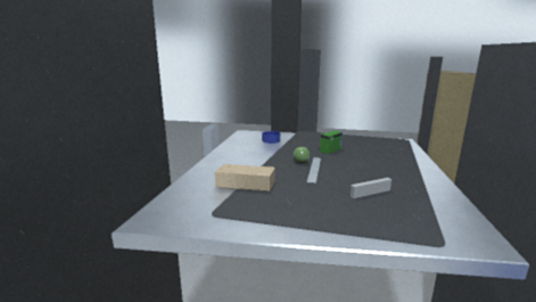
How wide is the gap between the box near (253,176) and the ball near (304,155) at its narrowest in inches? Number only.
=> 5.0
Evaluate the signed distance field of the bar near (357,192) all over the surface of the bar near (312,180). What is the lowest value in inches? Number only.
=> 3.4
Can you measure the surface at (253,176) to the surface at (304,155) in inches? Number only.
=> 7.7
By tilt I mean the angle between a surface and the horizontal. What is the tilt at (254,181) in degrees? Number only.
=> 90
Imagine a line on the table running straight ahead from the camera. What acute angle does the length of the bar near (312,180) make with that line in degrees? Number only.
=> 12
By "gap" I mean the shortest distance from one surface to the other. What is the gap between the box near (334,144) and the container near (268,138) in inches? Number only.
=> 6.1
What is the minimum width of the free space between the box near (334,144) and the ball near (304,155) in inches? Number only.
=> 3.6
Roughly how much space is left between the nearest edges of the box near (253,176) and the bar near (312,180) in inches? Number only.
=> 2.7
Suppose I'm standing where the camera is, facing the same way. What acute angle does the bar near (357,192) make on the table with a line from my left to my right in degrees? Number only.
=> 25
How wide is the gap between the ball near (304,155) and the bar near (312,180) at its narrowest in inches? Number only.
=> 0.5
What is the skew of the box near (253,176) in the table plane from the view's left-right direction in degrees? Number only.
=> 12
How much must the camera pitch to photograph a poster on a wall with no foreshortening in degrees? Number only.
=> 16
